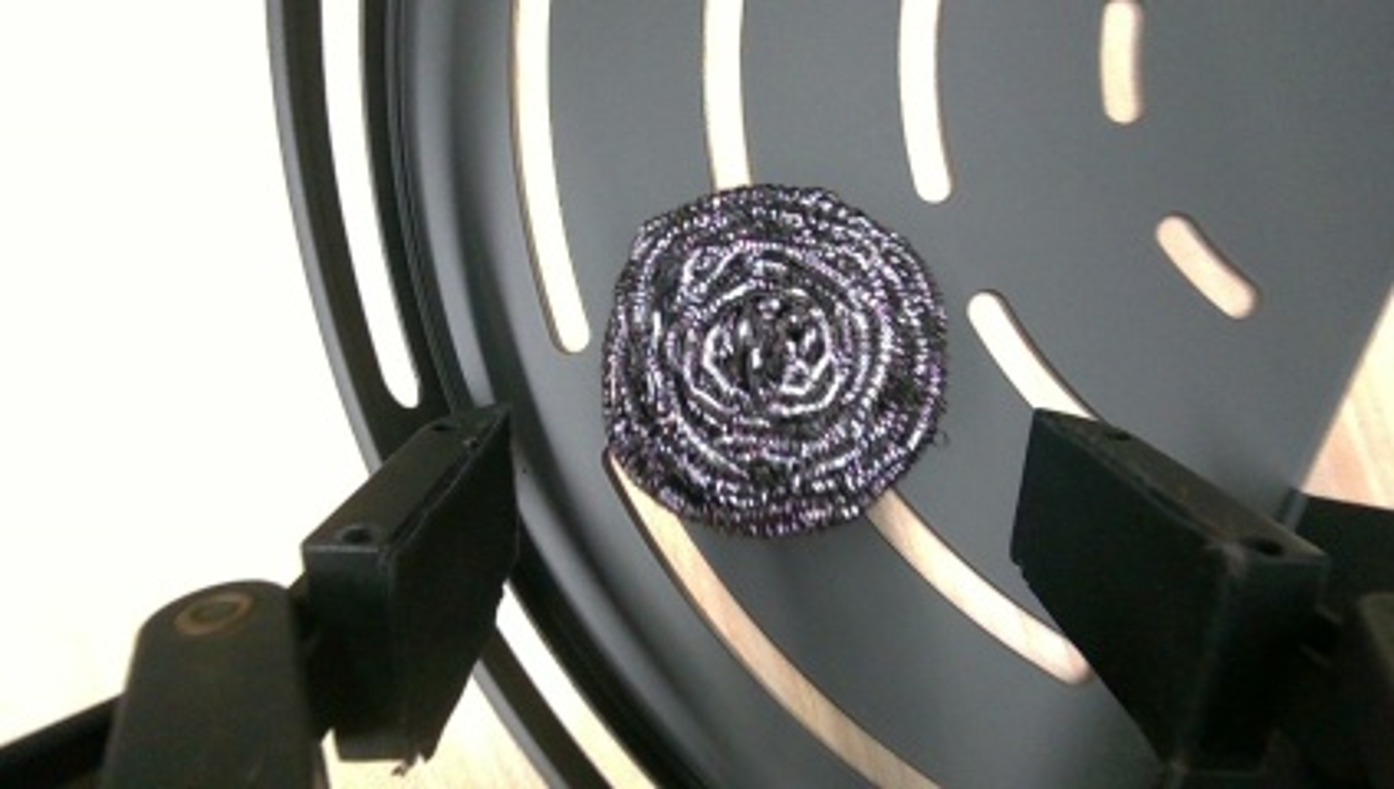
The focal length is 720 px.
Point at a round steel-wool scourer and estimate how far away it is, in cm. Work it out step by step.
Location: (777, 333)
Endpoints: (765, 535), (786, 187)
Apparent size = sqrt((786 - 765)^2 + (535 - 187)^2) = 349 px
Physical size ≈ 5.7 cm
Depth = focal length * physical size / apparent size = 720 * 5.7 / 349 = 11.8 cm
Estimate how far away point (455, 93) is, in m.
0.15
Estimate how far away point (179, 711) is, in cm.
5.1
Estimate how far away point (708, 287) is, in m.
0.11
